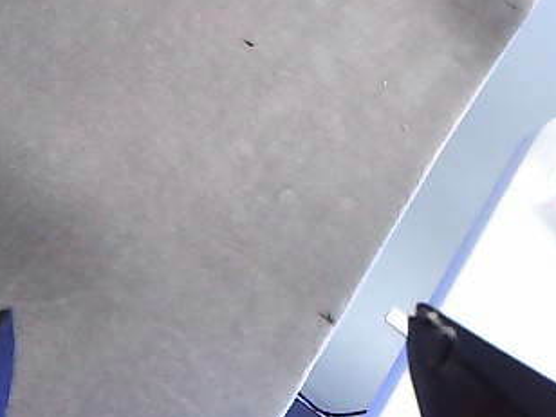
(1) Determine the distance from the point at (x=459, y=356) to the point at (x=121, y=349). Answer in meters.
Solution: 0.306 meters
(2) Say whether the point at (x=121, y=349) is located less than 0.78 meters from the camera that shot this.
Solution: yes
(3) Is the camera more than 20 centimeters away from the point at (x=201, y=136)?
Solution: yes
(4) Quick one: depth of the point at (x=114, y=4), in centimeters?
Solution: 45.1 centimeters
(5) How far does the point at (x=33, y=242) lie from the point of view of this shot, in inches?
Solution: 15.7 inches
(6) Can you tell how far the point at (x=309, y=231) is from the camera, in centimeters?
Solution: 44.8 centimeters
